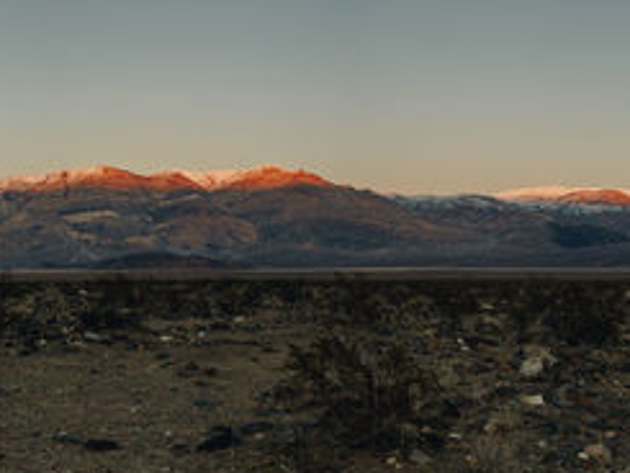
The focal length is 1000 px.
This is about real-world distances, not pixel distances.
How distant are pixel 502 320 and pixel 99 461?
710 inches

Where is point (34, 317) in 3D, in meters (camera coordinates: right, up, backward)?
(-7.82, -2.29, -27.22)

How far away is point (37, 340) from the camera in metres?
22.1

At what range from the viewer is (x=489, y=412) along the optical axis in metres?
13.7

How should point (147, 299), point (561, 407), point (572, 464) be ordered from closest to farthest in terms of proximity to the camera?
point (572, 464) < point (561, 407) < point (147, 299)

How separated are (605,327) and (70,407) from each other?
11.7m

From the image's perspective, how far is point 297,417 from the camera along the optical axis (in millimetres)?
13658

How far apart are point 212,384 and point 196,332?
8322 mm

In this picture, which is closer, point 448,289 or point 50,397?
point 50,397

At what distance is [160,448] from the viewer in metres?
12.0

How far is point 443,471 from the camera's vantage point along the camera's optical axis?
36.3ft

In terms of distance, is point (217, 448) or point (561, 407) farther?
point (561, 407)

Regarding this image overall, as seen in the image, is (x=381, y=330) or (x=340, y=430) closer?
(x=340, y=430)

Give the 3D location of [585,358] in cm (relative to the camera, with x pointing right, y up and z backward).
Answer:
(475, -216, -1875)

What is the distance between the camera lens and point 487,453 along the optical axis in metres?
10.6

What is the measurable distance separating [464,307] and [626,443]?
2113 centimetres

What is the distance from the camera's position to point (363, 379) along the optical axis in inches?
493

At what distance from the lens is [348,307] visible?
30.8m

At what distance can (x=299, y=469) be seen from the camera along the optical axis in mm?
11028

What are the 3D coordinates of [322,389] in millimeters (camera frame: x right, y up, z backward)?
(71, -1894, -12586)

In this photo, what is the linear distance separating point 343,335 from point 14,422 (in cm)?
1162

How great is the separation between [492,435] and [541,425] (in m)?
1.09

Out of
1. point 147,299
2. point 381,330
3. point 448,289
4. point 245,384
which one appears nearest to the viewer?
point 245,384
